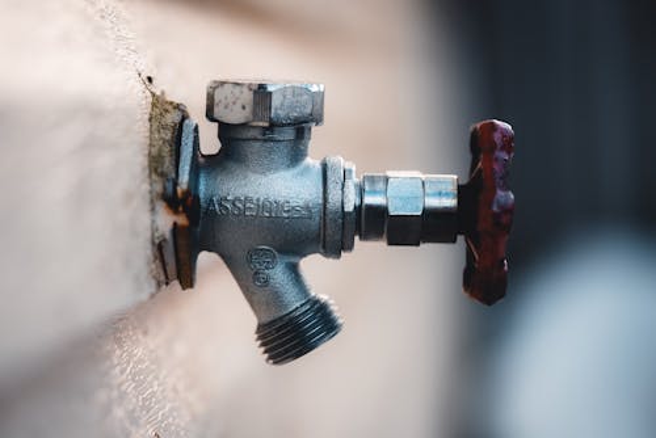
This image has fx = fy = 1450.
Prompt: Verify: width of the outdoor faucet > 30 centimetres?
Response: No.

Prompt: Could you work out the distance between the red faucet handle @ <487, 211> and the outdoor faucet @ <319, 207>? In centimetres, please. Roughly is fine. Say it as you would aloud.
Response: Six centimetres.

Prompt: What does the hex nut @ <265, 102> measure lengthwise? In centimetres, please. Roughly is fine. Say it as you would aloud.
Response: Four centimetres.

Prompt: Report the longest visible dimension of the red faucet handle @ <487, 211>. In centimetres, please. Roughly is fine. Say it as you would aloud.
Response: Six centimetres.

